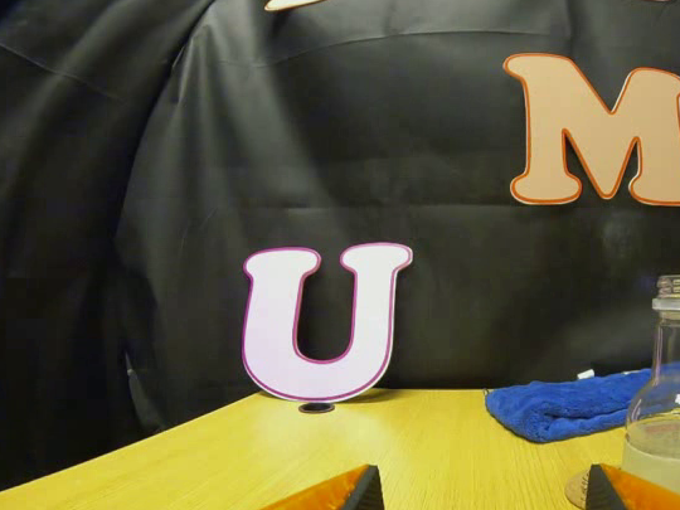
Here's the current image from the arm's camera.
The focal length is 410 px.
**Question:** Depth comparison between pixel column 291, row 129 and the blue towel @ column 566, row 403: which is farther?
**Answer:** pixel column 291, row 129

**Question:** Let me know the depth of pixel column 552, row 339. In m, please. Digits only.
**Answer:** 0.572

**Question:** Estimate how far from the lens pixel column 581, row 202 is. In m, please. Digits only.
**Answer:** 0.564

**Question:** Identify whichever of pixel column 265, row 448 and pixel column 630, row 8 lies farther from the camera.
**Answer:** pixel column 630, row 8

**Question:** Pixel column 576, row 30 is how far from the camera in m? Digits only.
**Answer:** 0.583

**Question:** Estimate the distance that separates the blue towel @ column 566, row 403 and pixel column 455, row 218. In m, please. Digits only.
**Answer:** 0.373

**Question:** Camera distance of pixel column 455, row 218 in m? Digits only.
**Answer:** 0.631

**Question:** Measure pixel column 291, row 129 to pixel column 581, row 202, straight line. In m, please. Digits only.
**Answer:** 0.536

